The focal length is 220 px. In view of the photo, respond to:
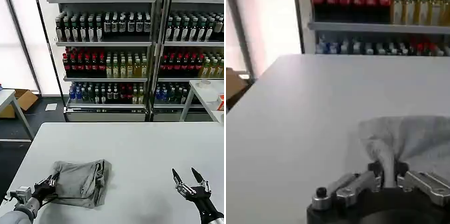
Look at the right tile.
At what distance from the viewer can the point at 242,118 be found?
323 mm

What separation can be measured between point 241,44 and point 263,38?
0.602 ft

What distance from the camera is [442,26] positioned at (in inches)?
46.23

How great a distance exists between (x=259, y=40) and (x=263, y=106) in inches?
69.37

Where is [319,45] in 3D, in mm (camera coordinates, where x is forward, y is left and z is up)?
(1300, 100, 381)

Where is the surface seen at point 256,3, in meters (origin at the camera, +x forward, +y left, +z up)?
(1.776, 0.598, 0.815)

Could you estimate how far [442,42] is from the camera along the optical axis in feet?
4.028

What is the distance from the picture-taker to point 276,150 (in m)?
0.262

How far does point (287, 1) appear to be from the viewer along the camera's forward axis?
1.746m

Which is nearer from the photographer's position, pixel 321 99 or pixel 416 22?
pixel 321 99

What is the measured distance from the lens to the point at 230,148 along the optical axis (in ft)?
0.893

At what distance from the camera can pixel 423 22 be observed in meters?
1.168

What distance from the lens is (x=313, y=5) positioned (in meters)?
1.195

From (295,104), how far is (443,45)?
1.176m

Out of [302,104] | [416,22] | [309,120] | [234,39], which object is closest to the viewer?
[309,120]

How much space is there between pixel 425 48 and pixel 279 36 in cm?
121.1

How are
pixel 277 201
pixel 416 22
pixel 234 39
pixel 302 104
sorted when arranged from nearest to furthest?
pixel 277 201
pixel 302 104
pixel 416 22
pixel 234 39

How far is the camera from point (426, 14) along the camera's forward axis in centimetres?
114.4

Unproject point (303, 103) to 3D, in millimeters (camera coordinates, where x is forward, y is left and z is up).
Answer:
(353, 51, 14)

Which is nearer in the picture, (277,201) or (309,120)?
(277,201)

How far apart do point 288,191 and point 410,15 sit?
47.32 inches

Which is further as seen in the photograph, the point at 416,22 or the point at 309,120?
the point at 416,22

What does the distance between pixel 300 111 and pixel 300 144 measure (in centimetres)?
7.7
